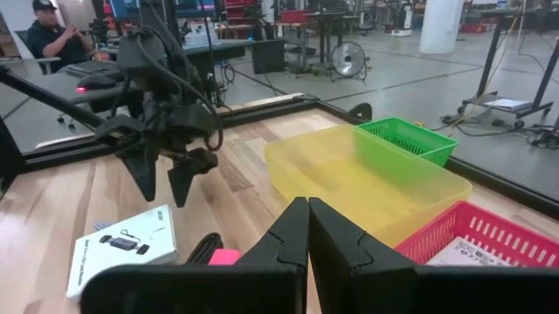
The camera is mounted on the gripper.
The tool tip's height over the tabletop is 8.2 inches.
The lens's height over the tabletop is 11.0 inches.
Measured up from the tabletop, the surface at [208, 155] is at 2.4 inches.
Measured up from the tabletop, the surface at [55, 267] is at 0.0 inches.
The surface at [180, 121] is 5.5 inches above the tabletop.
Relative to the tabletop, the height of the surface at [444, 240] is 1.1 inches.
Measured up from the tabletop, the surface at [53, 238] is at 0.0 inches.
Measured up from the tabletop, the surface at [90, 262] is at 1.1 inches.
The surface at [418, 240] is 2.2 inches above the tabletop.
